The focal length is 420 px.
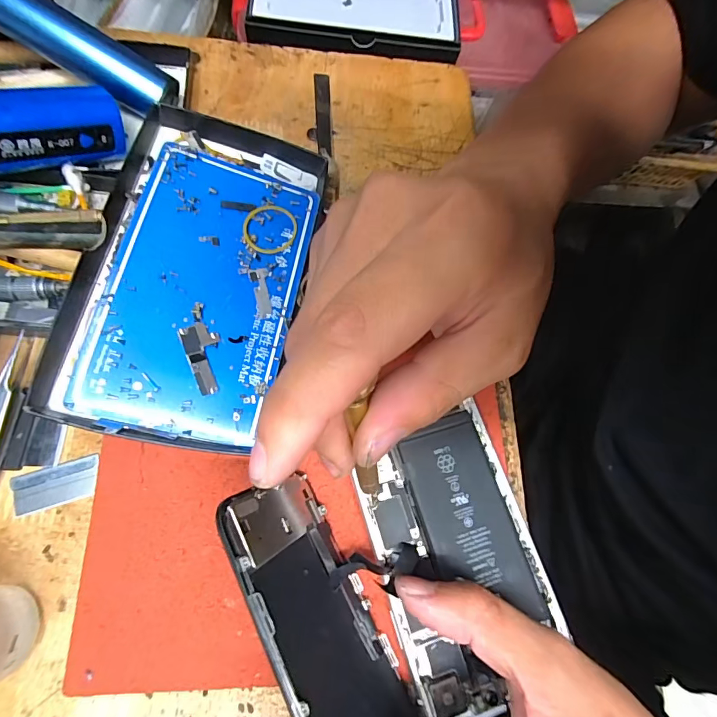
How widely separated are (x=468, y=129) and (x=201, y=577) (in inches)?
12.94

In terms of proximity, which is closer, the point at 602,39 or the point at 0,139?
the point at 0,139

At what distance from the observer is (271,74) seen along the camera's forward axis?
11.66 inches

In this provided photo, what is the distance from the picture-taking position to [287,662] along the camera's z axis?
13.7 cm

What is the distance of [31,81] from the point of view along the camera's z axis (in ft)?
0.810

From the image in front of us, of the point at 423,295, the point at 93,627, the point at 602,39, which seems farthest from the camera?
the point at 602,39

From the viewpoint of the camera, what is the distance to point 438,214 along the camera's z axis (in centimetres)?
10.9

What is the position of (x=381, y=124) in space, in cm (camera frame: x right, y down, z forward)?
(1.6, -16.8, 29.9)

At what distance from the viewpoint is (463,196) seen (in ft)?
0.361

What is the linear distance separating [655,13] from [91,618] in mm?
430

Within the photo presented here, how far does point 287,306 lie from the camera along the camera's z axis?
8.86 inches

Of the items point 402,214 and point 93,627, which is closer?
point 402,214

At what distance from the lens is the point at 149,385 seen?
0.639 ft

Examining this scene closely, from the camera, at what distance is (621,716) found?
0.162 m

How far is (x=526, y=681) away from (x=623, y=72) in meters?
0.300

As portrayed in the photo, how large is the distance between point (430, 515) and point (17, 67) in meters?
0.358

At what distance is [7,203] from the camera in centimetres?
22.3

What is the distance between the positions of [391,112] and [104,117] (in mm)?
188

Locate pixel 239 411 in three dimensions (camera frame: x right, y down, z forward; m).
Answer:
(-0.060, 0.026, 0.207)

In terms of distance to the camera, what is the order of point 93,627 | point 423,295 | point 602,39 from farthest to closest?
point 602,39
point 93,627
point 423,295

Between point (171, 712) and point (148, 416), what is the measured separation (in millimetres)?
125

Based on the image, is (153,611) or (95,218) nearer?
(153,611)

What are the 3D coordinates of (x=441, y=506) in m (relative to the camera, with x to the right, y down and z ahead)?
(0.041, 0.073, 0.215)
